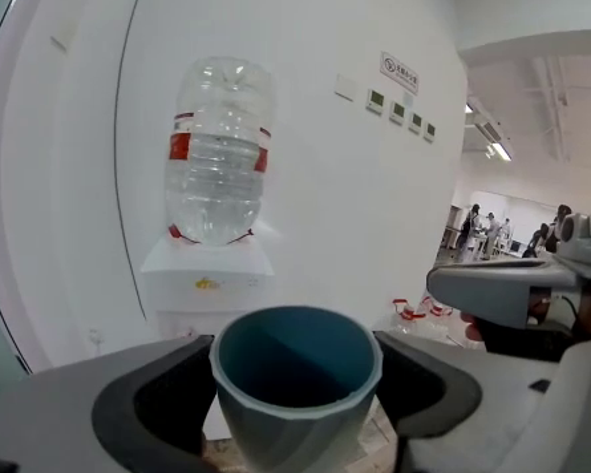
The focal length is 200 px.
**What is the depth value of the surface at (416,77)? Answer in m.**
~0.773 m

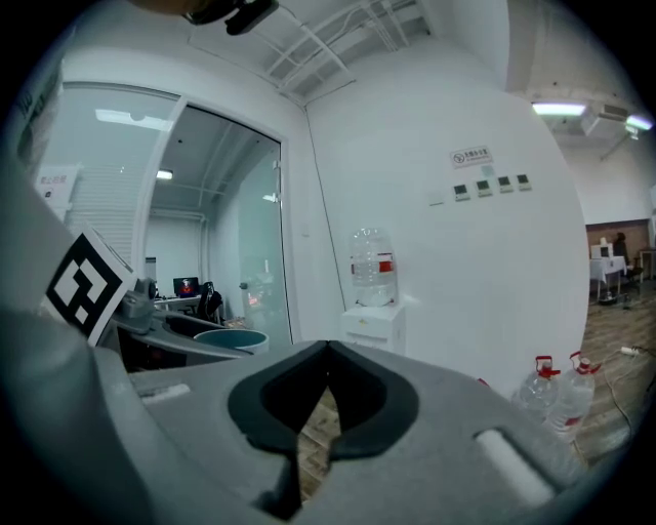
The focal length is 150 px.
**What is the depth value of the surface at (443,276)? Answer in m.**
~0.782 m

